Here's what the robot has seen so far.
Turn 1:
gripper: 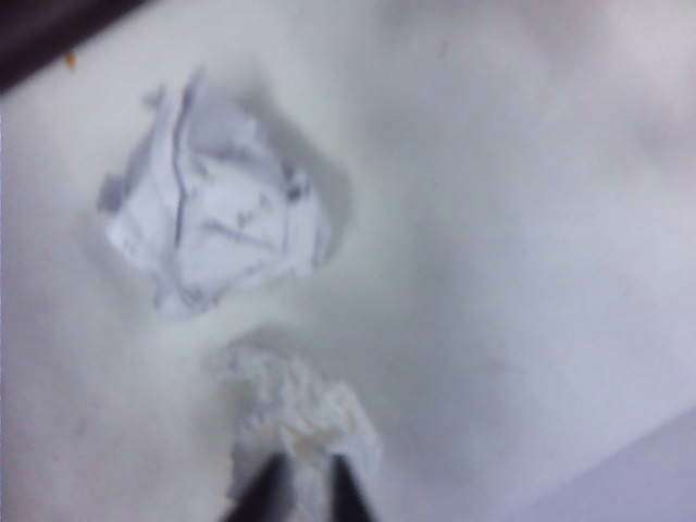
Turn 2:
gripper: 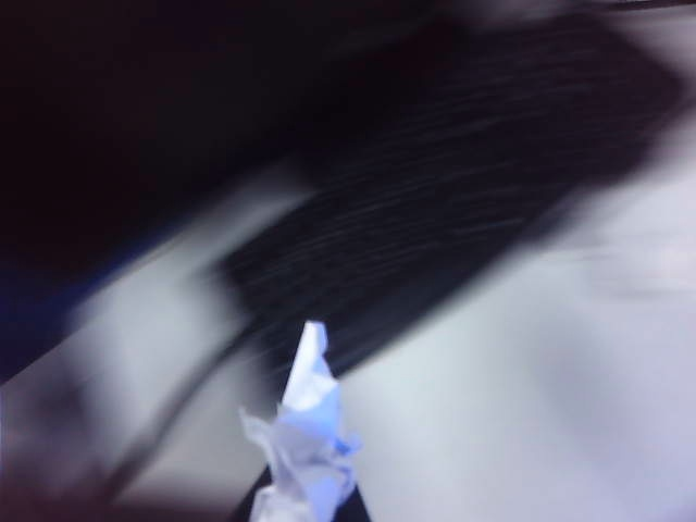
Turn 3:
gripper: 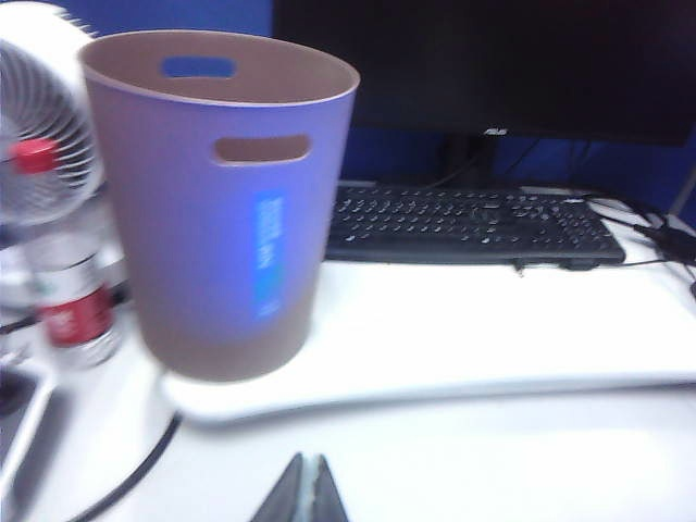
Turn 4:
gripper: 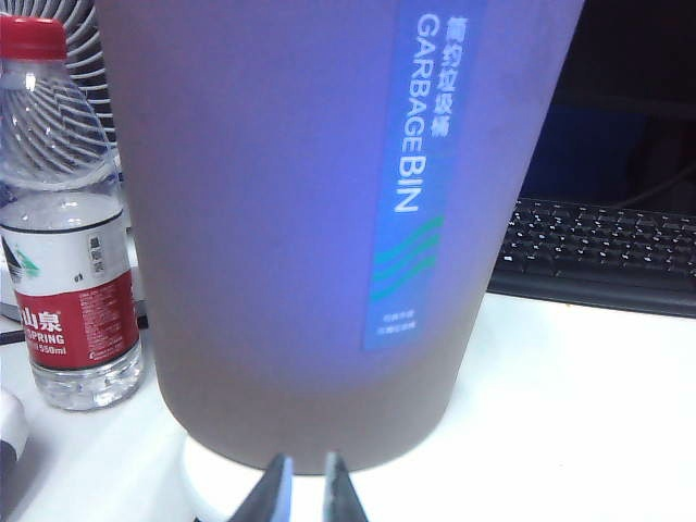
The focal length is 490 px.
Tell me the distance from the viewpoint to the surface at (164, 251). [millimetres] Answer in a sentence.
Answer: It's about 178 millimeters away.
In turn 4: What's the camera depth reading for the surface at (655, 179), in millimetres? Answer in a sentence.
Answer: The depth is 511 millimeters.
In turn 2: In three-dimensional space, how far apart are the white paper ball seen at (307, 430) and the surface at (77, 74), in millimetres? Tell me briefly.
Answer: Roughly 241 millimeters.
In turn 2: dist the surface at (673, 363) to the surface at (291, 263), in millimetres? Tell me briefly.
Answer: Best guess: 284 millimeters.
